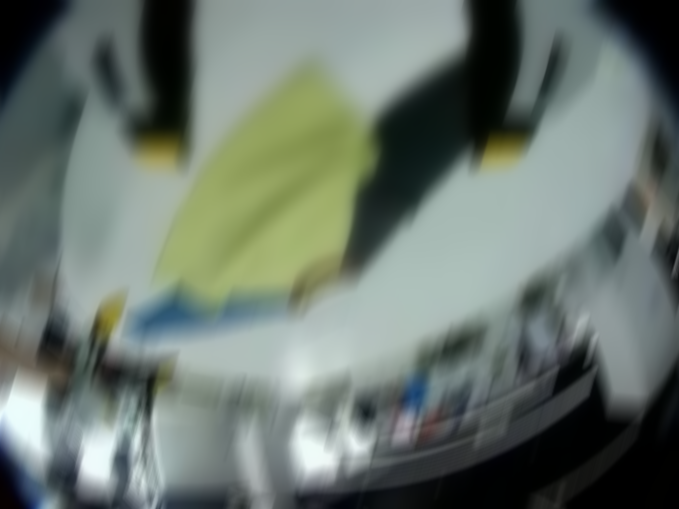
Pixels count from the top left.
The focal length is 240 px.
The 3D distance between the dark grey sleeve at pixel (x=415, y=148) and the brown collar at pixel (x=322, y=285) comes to 27 cm.
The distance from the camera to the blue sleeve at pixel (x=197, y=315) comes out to 40 cm.
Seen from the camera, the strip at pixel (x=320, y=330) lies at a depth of 55 cm.
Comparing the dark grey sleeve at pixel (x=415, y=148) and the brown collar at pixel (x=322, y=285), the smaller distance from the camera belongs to the dark grey sleeve.
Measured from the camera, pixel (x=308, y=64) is 16 cm away.
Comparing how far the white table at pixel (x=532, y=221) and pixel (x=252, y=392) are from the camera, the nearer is the white table at pixel (x=532, y=221).
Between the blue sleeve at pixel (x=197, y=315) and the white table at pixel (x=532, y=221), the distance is 76 cm.
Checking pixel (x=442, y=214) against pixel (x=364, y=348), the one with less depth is pixel (x=442, y=214).
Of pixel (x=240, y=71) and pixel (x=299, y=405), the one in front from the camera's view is pixel (x=240, y=71).
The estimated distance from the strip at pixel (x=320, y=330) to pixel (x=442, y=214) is 39 cm.
